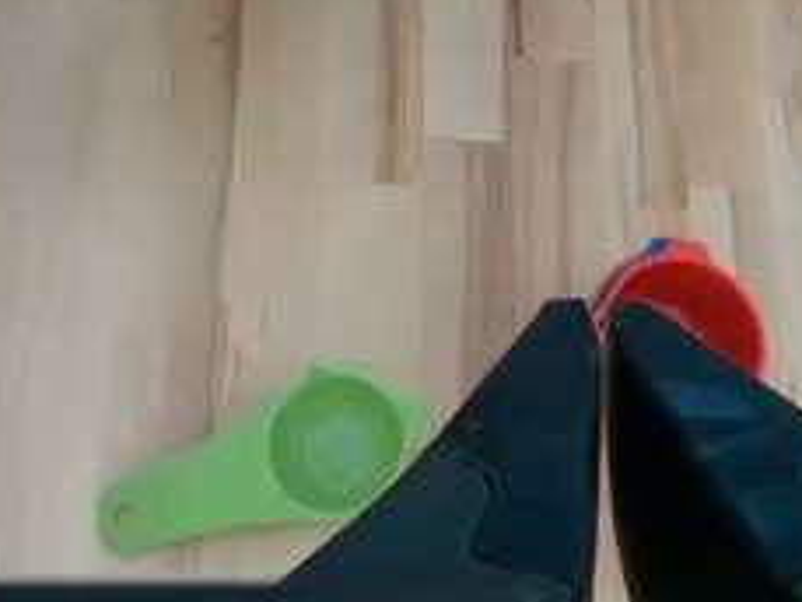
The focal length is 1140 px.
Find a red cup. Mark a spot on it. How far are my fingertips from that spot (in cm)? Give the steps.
Where the fingertips would meet: pixel (614, 341), depth ≈ 10.9 cm
Red cup: pixel (670, 278), depth ≈ 50.7 cm
Forward = object depth - fingertip depth = 50.7 - 10.9 = 39.8 cm
Right of the fingertips ≈ 6.4 cm
Down from the fingertips ≈ 4.0 cm
Total distance = √(forward² + right² + down²) = √(39.8² + 6.4² + 4.0²) = 40.5 cm
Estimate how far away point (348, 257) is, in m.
0.542
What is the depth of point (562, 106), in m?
0.600
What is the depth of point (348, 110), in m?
0.574
